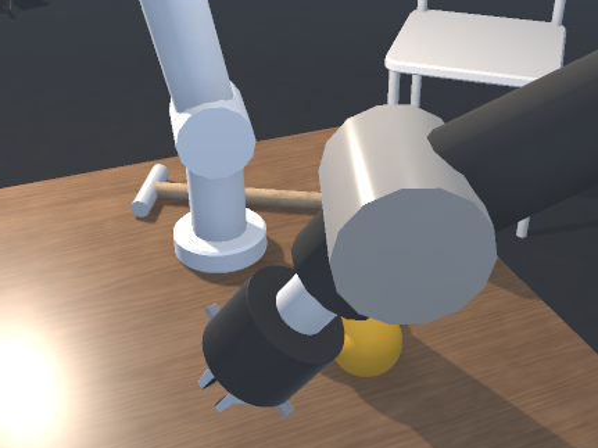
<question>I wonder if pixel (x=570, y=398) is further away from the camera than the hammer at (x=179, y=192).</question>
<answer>no</answer>
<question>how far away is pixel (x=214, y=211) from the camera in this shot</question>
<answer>approximately 108.0 centimetres</answer>
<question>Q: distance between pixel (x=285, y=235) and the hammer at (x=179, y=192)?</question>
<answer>approximately 17.9 centimetres</answer>
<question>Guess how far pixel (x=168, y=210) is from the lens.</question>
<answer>approximately 124.1 centimetres</answer>
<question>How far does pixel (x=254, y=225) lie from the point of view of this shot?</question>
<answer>approximately 114.0 centimetres</answer>
